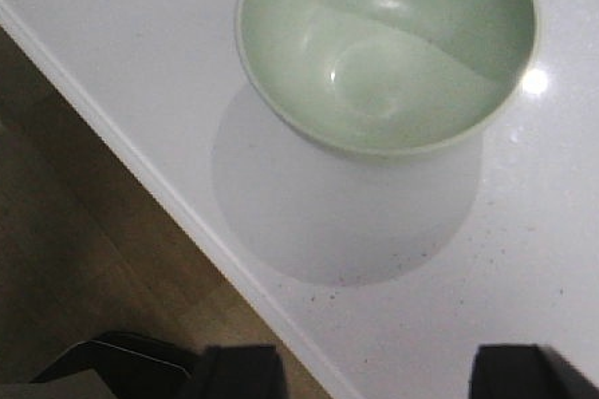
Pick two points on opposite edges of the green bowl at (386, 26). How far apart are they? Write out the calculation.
True span: about 12.7 cm
Edges: (237, 33), (535, 33)
Span in the image = 535 - 237 = 298 px
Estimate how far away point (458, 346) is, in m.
0.30
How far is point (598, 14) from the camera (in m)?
0.36
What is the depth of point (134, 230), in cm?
114.2
